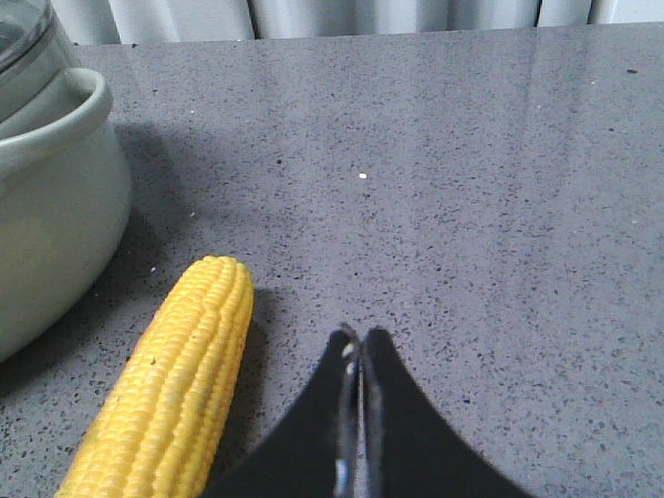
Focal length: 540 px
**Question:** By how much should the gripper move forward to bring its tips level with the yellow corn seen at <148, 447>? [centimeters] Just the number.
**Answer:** 5.6

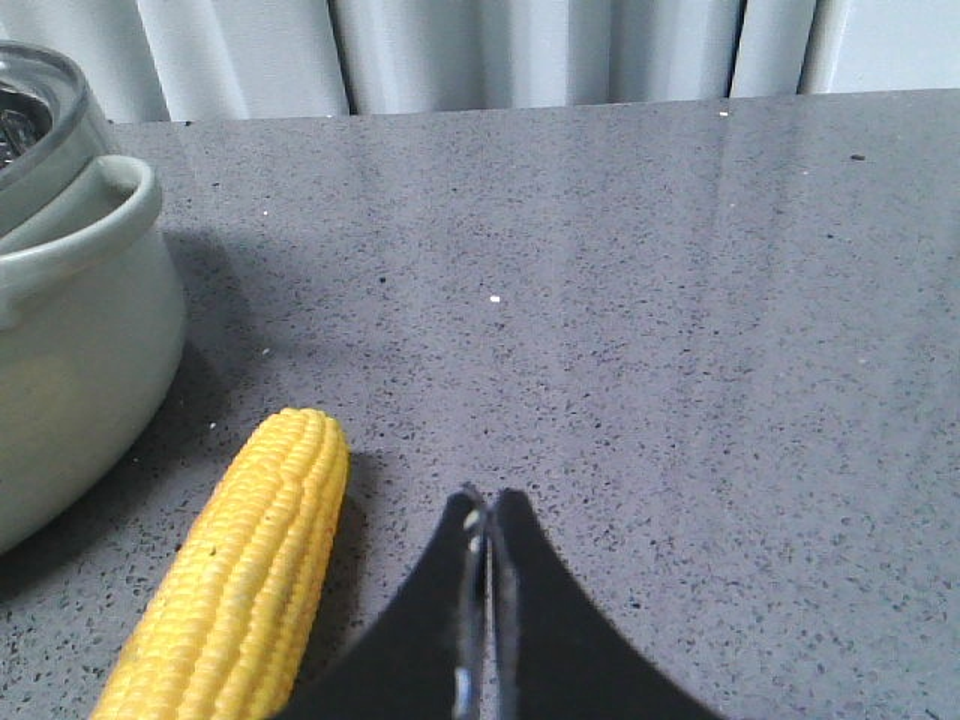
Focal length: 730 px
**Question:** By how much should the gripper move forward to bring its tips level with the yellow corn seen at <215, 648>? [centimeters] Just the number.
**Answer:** 6.0

